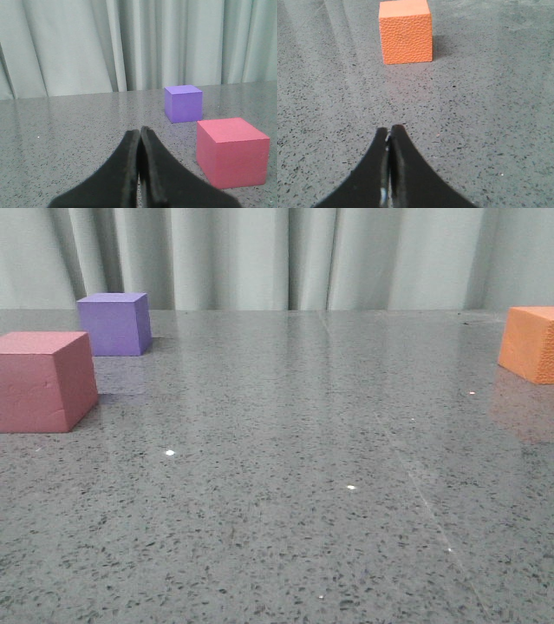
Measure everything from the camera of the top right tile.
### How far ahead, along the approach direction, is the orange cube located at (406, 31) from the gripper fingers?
Approximately 7.6 in.

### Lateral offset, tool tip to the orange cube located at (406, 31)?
Best guess: 0.6 in to the right.

